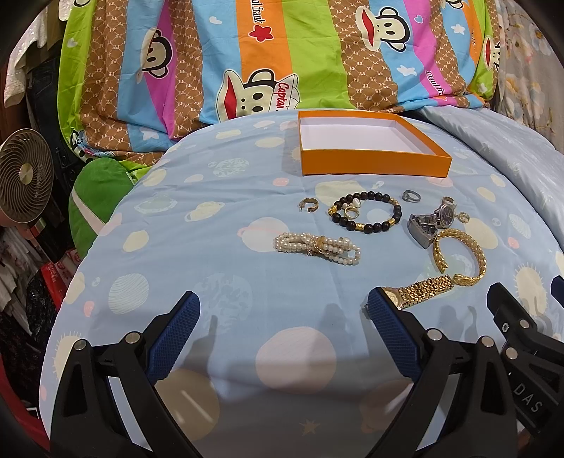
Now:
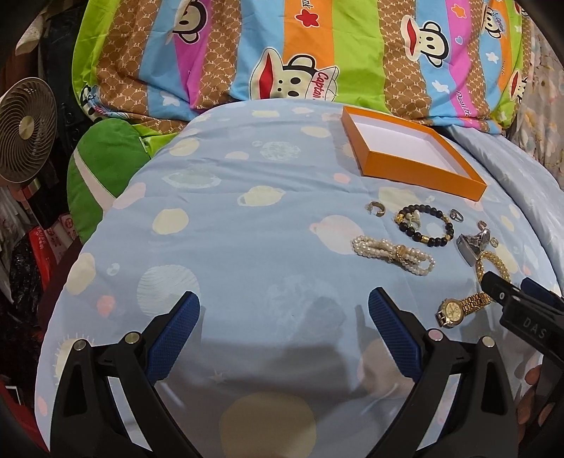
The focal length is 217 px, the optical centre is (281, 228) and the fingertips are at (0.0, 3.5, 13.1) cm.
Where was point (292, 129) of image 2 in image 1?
[247, 144]
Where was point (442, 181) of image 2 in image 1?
[396, 164]
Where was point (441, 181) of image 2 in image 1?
[395, 164]
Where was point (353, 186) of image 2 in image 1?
[290, 188]
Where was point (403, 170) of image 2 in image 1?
[346, 162]
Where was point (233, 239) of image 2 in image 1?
[176, 249]
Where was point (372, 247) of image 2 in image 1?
[292, 242]
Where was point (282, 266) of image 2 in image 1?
[208, 267]
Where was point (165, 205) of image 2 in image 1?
[133, 228]
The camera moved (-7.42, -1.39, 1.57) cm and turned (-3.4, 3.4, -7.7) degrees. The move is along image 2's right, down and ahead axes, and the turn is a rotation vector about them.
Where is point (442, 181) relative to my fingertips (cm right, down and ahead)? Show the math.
In image 1: (396, 164)
Lens distortion: too large to triangulate
Depth ~ 21.8 cm
Right of the camera ~ 20.6 cm
Down from the camera ~ -6.0 cm
Offset = (right, down, depth) - fingertips = (20.6, -6.0, 21.8) - (0.0, 3.5, 13.1) = (20.6, -9.5, 8.7) cm
Would the fingertips close on that exact spot? no
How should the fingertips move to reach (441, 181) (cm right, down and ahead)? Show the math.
In image 1: (395, 164)
Lens distortion: too large to triangulate
Depth ~ 21.8 cm
Right of the camera ~ 20.5 cm
Down from the camera ~ -6.0 cm
Offset = (right, down, depth) - fingertips = (20.5, -6.0, 21.8) - (0.0, 3.5, 13.1) = (20.5, -9.5, 8.7) cm
Would the fingertips close on that exact spot? no
